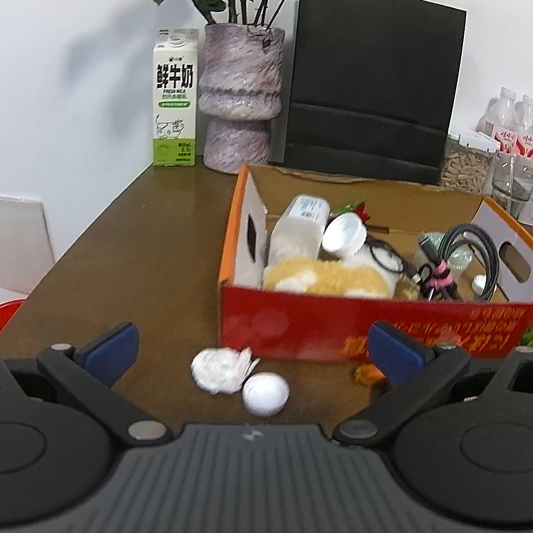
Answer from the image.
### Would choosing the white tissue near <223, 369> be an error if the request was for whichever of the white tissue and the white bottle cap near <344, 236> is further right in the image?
Yes

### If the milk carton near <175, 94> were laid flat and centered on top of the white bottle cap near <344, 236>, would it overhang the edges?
Yes

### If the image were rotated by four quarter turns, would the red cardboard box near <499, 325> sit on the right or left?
Right

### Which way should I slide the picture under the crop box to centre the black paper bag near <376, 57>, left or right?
Left

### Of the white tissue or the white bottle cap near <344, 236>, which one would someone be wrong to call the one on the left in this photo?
The white bottle cap

